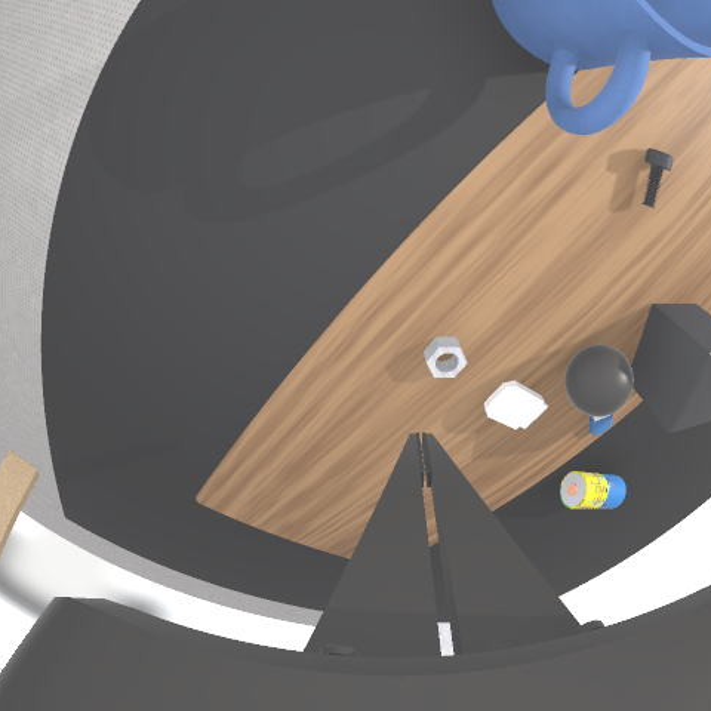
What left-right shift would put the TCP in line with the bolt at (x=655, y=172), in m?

right by 0.121 metres

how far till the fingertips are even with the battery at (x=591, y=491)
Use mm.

92 millimetres

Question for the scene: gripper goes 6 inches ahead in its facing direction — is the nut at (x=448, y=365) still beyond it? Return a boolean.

false

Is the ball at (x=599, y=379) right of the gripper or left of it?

right

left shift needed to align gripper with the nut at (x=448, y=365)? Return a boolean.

false

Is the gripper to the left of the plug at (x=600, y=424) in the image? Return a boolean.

true

